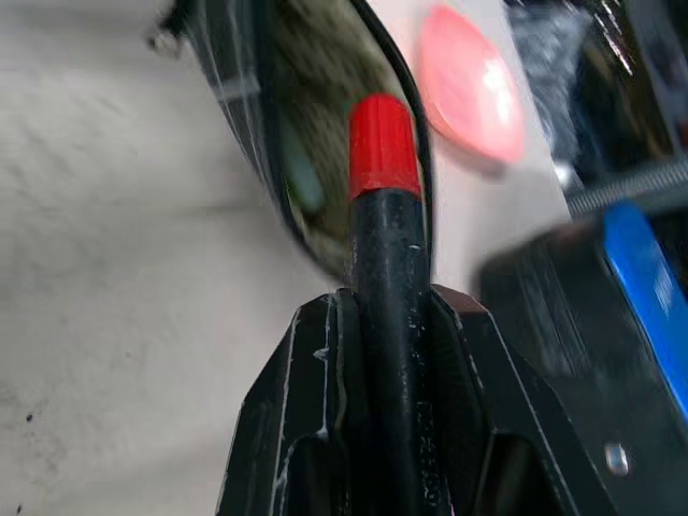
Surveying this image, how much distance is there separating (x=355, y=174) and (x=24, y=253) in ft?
0.51

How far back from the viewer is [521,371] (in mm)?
64

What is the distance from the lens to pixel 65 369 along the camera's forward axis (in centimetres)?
17.4

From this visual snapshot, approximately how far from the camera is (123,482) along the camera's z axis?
0.583 ft

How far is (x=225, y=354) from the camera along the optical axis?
8.60 inches

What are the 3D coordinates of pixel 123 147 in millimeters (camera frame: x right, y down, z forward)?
(-108, -55, 209)

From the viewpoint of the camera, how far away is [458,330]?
7.1cm

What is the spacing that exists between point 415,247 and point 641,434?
10.80 inches

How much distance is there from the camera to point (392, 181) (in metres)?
0.10

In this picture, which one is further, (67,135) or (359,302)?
(67,135)

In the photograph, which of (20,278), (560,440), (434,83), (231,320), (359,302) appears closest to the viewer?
(560,440)

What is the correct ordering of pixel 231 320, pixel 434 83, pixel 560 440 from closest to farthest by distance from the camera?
pixel 560 440 → pixel 231 320 → pixel 434 83

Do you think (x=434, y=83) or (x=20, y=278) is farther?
(x=434, y=83)

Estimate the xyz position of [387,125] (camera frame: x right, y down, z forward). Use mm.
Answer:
(12, -34, 107)

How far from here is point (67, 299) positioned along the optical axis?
18.1 cm

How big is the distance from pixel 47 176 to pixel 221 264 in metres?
0.09

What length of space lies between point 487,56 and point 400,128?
385mm

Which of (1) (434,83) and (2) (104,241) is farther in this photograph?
(1) (434,83)

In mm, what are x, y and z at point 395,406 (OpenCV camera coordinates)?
(10, 26, 73)

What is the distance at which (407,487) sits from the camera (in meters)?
0.07

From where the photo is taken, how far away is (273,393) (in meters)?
0.06

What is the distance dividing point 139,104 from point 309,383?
20.8 centimetres

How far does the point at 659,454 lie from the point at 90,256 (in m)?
0.35
